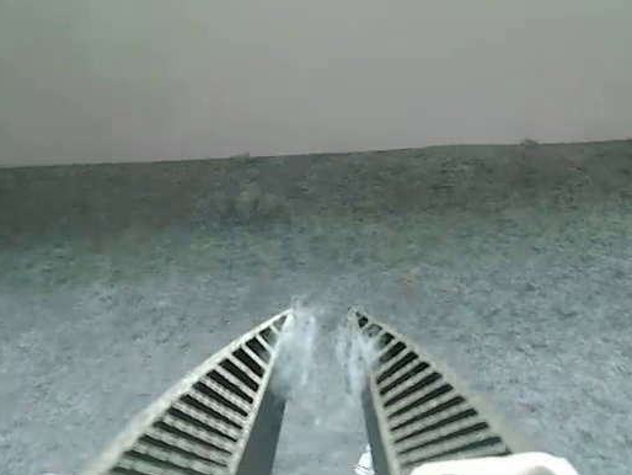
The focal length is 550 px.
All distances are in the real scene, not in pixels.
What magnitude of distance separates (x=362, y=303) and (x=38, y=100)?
31.6cm

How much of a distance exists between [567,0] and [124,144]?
1.217 feet

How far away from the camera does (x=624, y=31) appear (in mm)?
428

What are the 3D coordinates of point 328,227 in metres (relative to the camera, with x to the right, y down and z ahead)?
(0.009, -0.008, 0.396)

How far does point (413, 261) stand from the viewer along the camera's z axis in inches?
14.13

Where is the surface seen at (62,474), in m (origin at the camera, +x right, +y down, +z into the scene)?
(-0.110, 0.103, 0.245)

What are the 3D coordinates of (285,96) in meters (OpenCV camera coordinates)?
(-0.025, -0.115, 0.452)

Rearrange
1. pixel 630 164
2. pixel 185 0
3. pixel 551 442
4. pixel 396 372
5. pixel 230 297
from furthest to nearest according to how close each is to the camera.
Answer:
pixel 630 164, pixel 185 0, pixel 230 297, pixel 551 442, pixel 396 372

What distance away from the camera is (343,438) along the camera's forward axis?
25.3 centimetres

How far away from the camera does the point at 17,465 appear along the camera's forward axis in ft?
0.816

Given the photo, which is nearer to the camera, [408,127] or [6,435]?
[6,435]

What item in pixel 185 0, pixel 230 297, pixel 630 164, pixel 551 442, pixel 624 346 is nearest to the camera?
pixel 551 442

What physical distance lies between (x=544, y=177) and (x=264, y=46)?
9.59 inches

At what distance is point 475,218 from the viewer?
39.7 centimetres

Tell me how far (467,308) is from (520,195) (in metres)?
0.141

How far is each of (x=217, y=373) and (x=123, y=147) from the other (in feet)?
1.329

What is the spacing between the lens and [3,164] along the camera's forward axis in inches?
19.07

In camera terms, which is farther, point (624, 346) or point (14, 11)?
point (14, 11)

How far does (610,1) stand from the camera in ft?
1.362

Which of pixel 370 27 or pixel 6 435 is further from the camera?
pixel 370 27

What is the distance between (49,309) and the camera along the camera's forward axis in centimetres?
33.6

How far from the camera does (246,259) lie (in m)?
0.369

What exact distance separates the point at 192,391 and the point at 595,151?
46.2 centimetres
